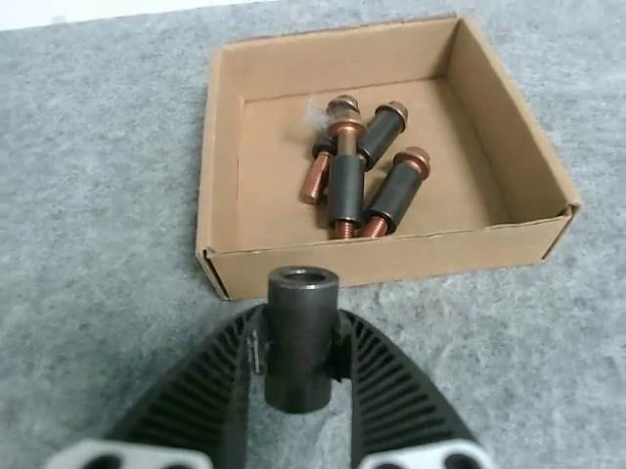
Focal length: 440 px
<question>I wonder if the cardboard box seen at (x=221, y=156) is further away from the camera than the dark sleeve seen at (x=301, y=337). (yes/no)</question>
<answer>Yes</answer>
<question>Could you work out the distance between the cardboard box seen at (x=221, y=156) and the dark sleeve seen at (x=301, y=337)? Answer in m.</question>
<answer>approx 0.133m</answer>
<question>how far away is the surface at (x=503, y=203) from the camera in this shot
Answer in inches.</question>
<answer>It's 9.2in away.</answer>
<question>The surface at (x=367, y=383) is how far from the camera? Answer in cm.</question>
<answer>9.6cm from the camera.</answer>
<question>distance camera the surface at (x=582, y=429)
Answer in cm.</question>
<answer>Somewhere near 16.4cm.</answer>
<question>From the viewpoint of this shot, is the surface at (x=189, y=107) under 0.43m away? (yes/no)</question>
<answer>Yes</answer>
